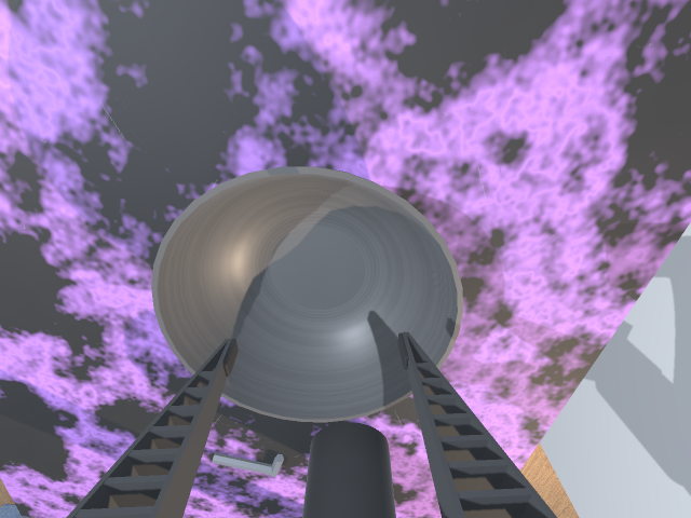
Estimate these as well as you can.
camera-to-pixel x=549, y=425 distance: 31 cm
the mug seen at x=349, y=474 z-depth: 27 cm
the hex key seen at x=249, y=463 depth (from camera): 34 cm
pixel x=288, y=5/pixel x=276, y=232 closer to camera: pixel x=288, y=5
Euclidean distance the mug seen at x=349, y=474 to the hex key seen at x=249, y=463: 13 cm
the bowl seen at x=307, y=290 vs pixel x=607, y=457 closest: the bowl seen at x=307, y=290
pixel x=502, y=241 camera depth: 23 cm
